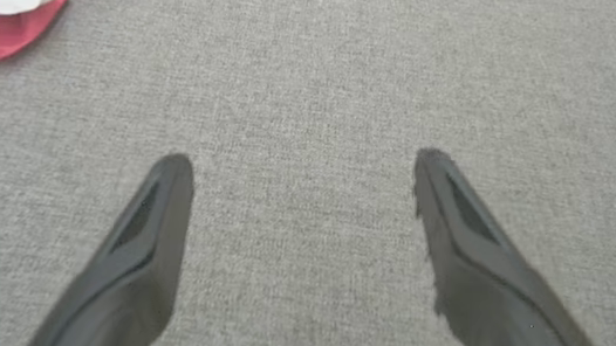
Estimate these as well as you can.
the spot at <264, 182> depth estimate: 183 mm
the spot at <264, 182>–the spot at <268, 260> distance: 27 mm
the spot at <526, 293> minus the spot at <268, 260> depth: -95 mm
